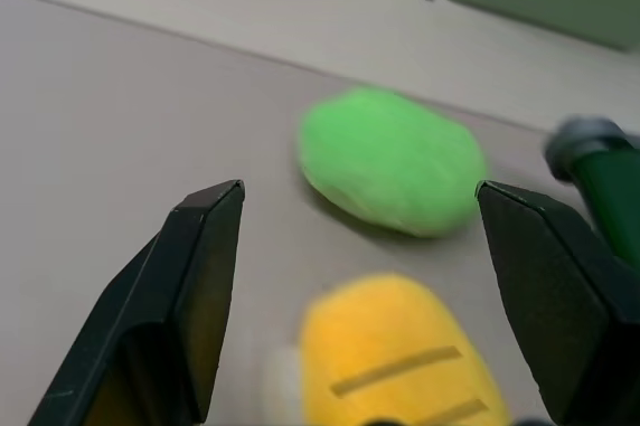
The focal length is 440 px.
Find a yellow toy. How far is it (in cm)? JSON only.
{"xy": [395, 368], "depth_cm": 14.4}
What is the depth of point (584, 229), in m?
0.074
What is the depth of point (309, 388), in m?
0.155
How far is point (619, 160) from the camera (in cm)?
21.9
